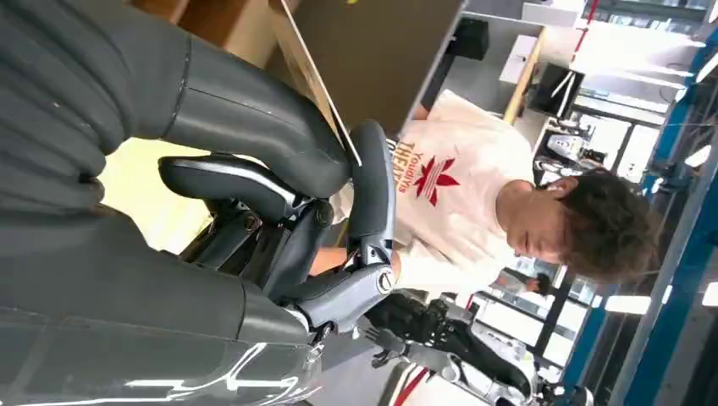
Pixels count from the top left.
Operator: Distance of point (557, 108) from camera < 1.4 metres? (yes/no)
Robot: no
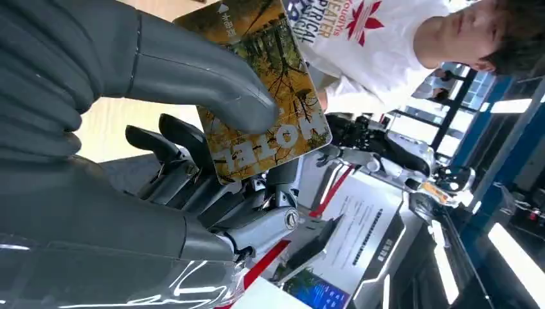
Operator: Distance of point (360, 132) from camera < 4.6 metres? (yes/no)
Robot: yes
